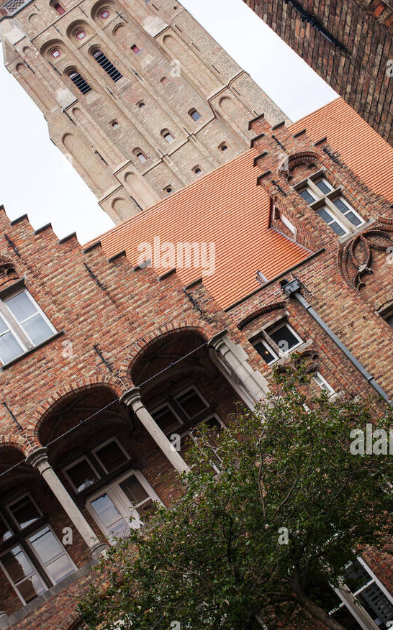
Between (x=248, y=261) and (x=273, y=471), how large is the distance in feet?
29.0

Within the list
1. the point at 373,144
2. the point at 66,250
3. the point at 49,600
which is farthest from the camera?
the point at 373,144

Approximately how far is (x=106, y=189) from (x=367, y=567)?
106 ft

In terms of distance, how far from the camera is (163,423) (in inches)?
721

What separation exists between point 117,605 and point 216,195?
14636 millimetres

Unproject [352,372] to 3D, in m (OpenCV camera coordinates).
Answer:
(3.24, 1.20, 17.47)

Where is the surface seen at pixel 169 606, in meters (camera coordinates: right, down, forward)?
(-0.37, 3.99, 11.51)

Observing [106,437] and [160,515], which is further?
[106,437]

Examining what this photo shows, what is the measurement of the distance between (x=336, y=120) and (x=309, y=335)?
8.22 metres

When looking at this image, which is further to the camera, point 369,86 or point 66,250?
point 66,250

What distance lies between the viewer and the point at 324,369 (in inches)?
701

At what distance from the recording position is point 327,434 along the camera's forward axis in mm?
12675

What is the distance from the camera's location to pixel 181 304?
1809cm

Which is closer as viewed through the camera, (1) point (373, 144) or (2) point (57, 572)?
(2) point (57, 572)

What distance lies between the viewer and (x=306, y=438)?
12.6 meters

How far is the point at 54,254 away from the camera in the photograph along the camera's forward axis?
1896 cm

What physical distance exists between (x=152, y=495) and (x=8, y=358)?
4198mm

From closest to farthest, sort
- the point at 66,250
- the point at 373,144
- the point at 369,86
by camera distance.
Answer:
the point at 369,86 → the point at 66,250 → the point at 373,144

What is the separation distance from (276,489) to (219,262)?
31.2 ft

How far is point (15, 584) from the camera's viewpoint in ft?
53.6

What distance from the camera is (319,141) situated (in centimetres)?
2132

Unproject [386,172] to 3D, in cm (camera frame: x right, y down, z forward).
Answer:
(482, -362, 2119)

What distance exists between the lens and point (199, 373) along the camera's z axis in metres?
18.8
